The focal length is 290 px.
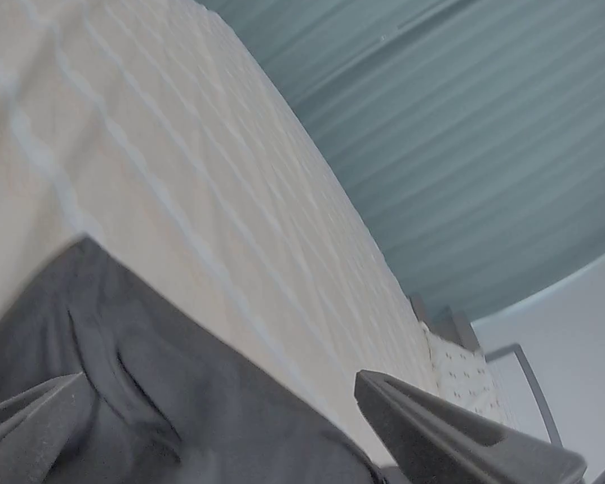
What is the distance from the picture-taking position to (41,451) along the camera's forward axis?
47 millimetres

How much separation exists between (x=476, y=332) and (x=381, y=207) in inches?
38.70

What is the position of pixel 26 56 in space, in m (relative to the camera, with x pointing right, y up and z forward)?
(-0.183, 0.135, 0.121)

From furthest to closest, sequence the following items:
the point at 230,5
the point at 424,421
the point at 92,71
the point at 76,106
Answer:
1. the point at 230,5
2. the point at 92,71
3. the point at 76,106
4. the point at 424,421

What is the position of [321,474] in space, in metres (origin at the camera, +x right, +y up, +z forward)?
(0.028, -0.200, 0.220)

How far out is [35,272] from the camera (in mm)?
95

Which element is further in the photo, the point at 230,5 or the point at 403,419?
the point at 230,5

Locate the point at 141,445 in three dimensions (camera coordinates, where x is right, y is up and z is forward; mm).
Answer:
(-68, -97, 105)

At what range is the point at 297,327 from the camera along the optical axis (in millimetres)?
305

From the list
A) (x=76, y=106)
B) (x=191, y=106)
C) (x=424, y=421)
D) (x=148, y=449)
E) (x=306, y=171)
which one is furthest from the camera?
(x=306, y=171)

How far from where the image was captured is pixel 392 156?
1421mm

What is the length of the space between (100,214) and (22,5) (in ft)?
0.730

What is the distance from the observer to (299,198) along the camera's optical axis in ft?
1.752

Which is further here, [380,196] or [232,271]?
[380,196]

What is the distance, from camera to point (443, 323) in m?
1.783

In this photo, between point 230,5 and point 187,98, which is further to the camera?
point 230,5

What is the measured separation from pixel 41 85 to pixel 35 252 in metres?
0.128

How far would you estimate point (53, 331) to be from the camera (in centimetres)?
9.3

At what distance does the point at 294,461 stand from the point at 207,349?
120 millimetres

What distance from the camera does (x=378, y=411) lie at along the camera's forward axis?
0.083 meters

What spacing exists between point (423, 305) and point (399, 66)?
131.3cm

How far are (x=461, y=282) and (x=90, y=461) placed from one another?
1.918 metres

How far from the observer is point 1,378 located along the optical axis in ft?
0.211
